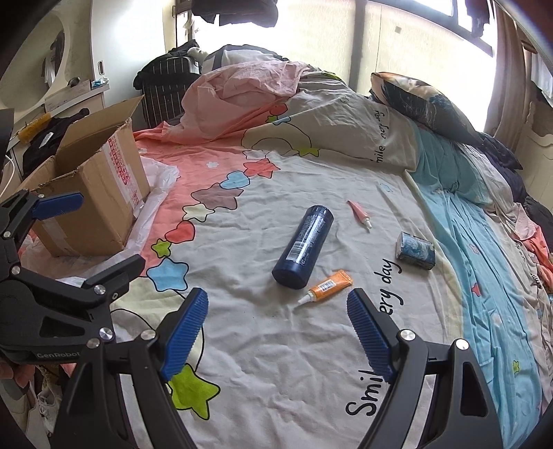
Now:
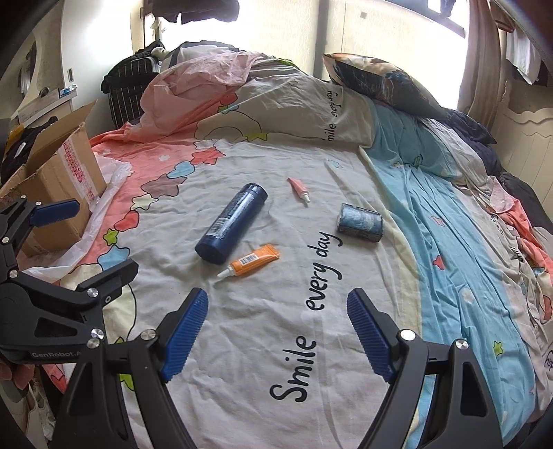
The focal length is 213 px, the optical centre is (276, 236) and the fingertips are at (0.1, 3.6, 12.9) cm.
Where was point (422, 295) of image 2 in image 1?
[464, 320]
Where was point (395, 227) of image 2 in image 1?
[442, 255]
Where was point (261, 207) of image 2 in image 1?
[328, 230]
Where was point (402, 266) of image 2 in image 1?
[450, 293]
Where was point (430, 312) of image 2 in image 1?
[470, 335]
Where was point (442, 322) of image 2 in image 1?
[477, 343]
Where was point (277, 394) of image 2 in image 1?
[351, 411]
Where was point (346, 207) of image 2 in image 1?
[405, 236]
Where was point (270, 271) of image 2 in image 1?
[344, 296]
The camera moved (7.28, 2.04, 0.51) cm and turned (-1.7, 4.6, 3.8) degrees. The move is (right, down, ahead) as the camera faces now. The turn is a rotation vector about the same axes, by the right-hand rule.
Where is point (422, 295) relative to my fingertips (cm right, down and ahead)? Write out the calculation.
Match in image 1: (464, 320)
Lens distortion: too large to triangulate
Estimated depth ≈ 20.7 cm
Right of the camera ≈ 17.7 cm
Down from the camera ≈ 7.2 cm
Offset = (right, down, depth) − fingertips = (17.7, 7.2, 20.7) − (0.1, 3.6, 12.9) = (17.6, 3.6, 7.8) cm
Is that point where the fingertips would close? no
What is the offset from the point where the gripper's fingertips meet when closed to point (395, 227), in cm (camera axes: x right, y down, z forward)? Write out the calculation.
Match in image 1: (442, 255)
Lens distortion: too large to triangulate
Estimated depth ≈ 28.7 cm
Right of the camera ≈ 17.9 cm
Down from the camera ≈ -1.4 cm
Offset = (right, down, depth) − fingertips = (17.9, -1.4, 28.7) − (0.1, 3.6, 12.9) = (17.8, -5.0, 15.8) cm
Is that point where the fingertips would close? no
